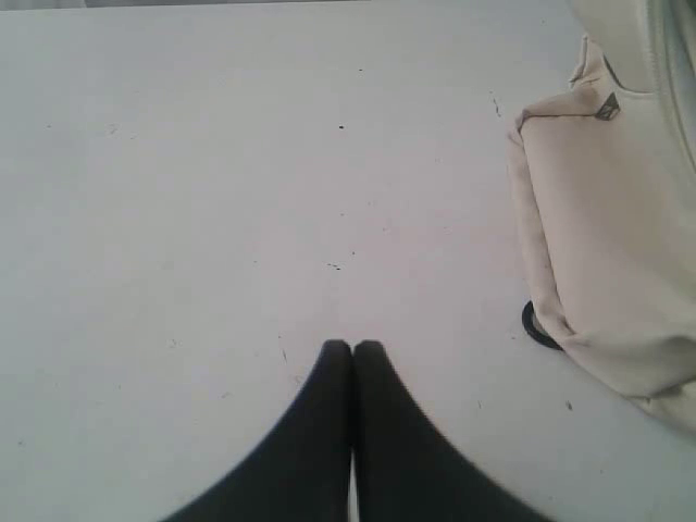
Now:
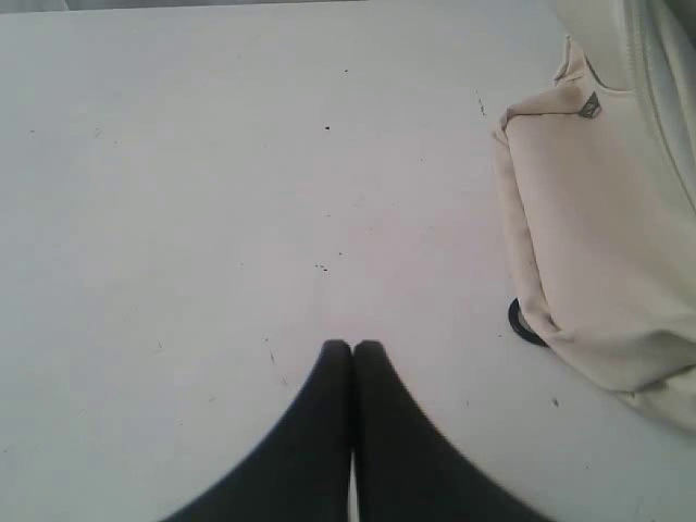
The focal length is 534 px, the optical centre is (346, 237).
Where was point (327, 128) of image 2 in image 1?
[341, 127]
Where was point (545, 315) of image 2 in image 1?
[560, 319]
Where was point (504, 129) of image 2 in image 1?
[519, 131]
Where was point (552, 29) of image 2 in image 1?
[569, 31]
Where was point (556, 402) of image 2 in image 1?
[570, 407]
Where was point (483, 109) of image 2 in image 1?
[498, 110]
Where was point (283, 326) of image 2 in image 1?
[295, 325]
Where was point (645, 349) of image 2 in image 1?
[662, 355]
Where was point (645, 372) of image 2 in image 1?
[661, 378]
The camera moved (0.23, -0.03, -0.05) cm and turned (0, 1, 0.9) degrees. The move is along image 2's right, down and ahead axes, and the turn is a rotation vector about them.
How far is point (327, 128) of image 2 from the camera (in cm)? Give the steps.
In image 1: (341, 127)
Lens distortion: small
With the camera's turn undone = (341, 127) rotated by (0, -1, -0.9) degrees = (330, 127)
Shift in x = 330 - 327 = 3 px, too small to triangulate
Estimated depth: about 45.8 cm
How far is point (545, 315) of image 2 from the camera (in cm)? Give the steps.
In image 1: (560, 319)
Lens distortion: small
With the camera's turn undone = (560, 319) rotated by (0, -1, -0.9) degrees = (551, 315)
Shift in x = 551 - 545 = 6 px, too small to triangulate
Estimated depth: about 27.5 cm
